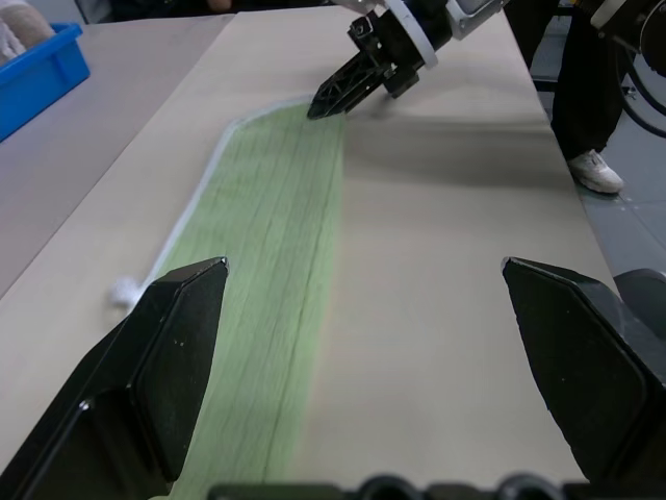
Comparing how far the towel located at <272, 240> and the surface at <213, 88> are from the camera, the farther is the surface at <213, 88>.
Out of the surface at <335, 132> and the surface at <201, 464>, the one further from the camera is the surface at <335, 132>.
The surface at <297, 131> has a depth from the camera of 0.377 m.
